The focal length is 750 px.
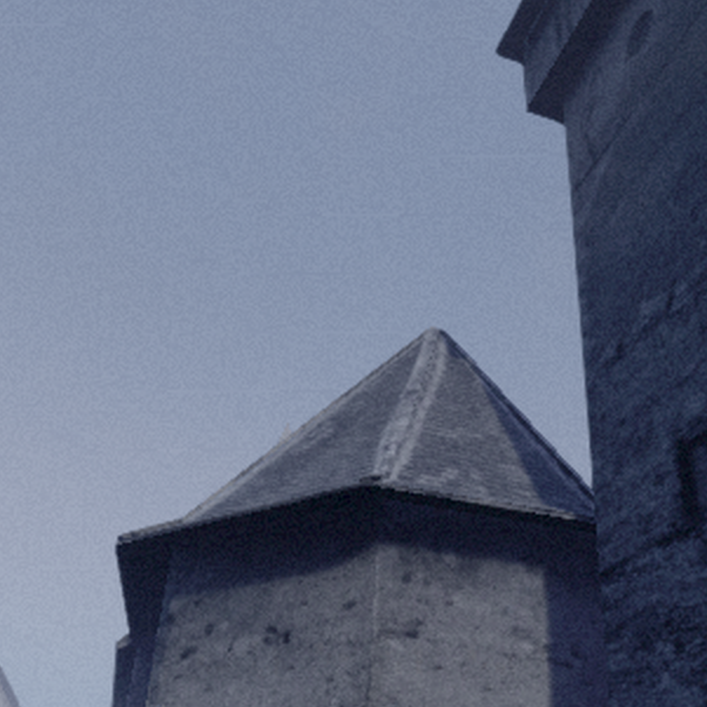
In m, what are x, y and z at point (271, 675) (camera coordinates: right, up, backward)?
(-0.91, -3.57, -7.81)

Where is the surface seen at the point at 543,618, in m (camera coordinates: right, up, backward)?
(2.13, -2.99, -7.90)

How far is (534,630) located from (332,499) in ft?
8.77

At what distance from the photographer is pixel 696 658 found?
5.80 metres

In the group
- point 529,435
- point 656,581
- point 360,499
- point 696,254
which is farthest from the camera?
point 529,435

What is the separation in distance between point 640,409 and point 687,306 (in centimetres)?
110

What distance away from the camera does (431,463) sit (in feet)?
29.1

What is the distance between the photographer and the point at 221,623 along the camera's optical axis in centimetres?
864

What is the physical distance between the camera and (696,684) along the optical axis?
225 inches

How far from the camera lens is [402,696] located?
7055 millimetres

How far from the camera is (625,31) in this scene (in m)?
10.1

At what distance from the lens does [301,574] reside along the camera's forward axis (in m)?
8.30

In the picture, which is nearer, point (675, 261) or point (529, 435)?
point (675, 261)

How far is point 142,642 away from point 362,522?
8.62 meters

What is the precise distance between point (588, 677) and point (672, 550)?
215 cm

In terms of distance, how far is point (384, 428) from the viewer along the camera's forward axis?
9689 mm

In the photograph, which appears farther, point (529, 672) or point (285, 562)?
point (285, 562)

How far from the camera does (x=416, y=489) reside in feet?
25.0

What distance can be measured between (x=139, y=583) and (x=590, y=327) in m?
7.49

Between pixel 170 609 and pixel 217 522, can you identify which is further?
pixel 170 609

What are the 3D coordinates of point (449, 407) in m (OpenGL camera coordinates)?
(1.35, -0.82, -10.38)

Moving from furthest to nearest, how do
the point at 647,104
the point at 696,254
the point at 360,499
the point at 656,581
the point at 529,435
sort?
the point at 529,435 → the point at 647,104 → the point at 360,499 → the point at 696,254 → the point at 656,581

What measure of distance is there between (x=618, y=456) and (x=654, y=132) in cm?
366
